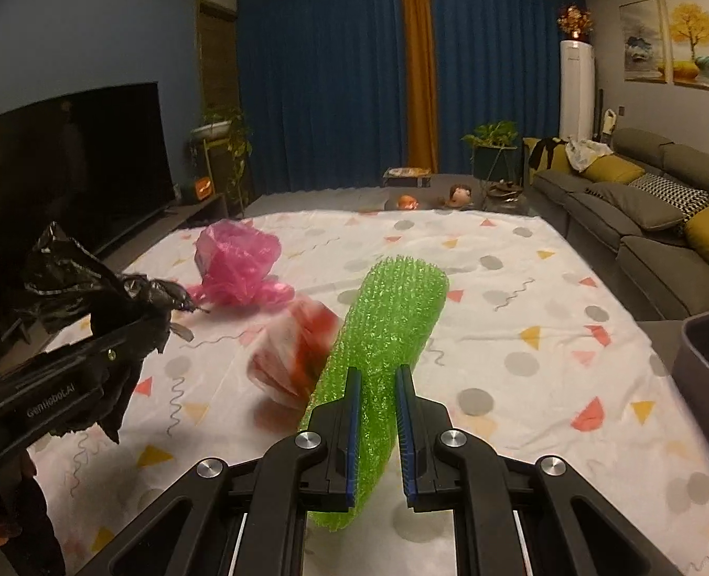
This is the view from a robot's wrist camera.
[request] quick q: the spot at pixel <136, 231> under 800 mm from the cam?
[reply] nope
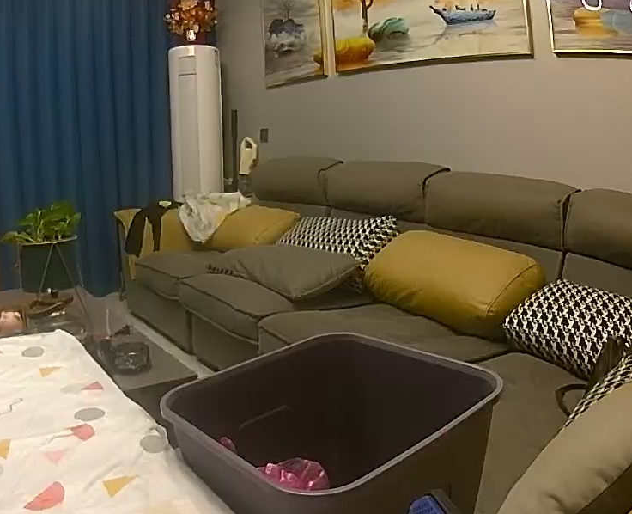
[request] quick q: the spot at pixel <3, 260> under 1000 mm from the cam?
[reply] nope
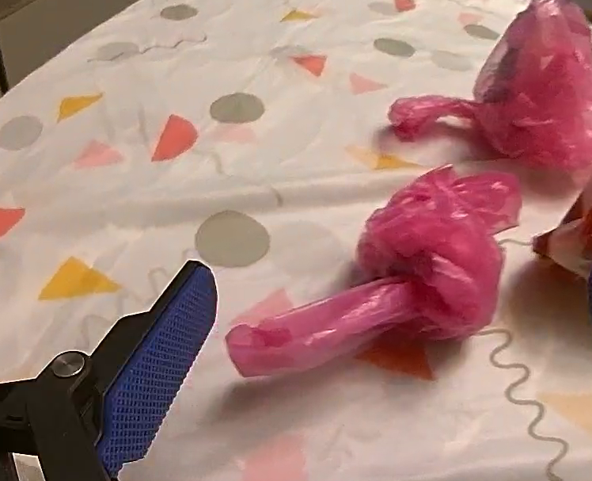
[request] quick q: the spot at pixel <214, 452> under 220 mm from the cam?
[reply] yep
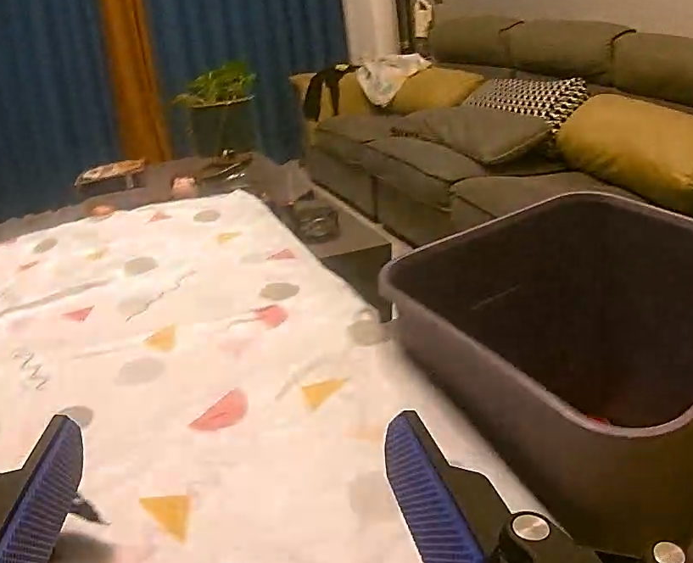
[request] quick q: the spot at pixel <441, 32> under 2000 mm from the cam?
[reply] nope
